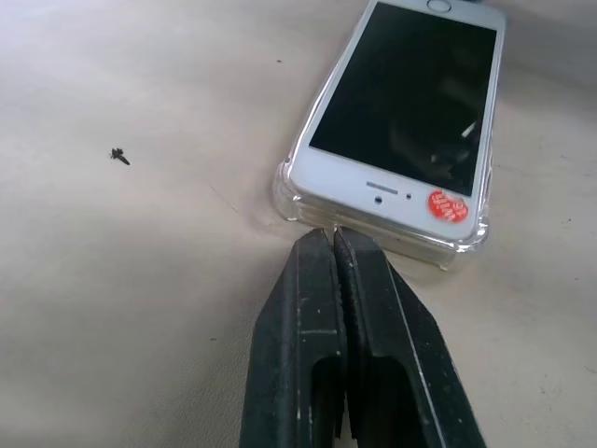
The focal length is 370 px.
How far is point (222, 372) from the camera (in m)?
0.087
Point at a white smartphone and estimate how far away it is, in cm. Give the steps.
Position in the image: (393, 147)
Edge pixels: (324, 86), (489, 128)
Size in pixels = sqrt((489 - 324)^2 + (128 - 86)^2) = 170 px
Physical size: about 5.6 cm
Depth = focal length * physical size / size in pixels = 370 * 5.6 / 170 = 12.2 cm
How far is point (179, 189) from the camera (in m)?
0.112
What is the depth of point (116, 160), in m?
0.116
